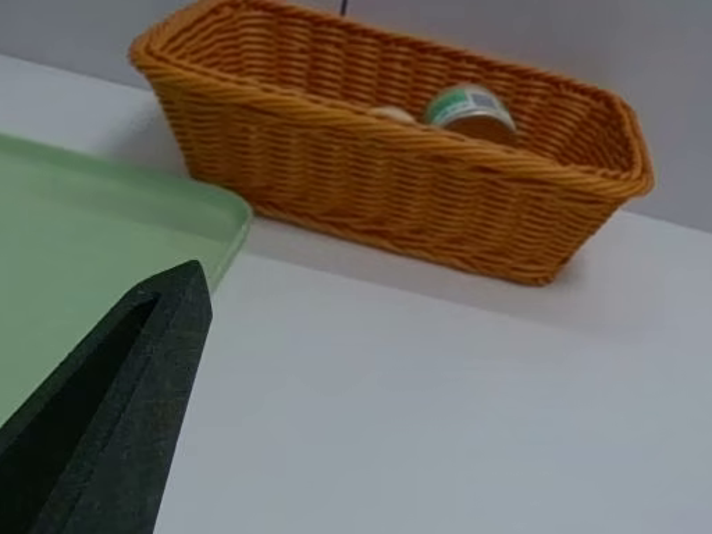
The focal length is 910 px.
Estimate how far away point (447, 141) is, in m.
0.471
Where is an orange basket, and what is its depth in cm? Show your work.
Location: (395, 175)
Edge pixels: (136, 70), (625, 205)
Span in the image = √((625 - 136)² + (205 - 70)²) = 507 px
Physical span ≈ 26.6 cm
Depth = focal length · physical span / span in the image = 910 · 26.6 / 507 = 47.7 cm
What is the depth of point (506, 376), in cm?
45.3
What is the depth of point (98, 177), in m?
0.514
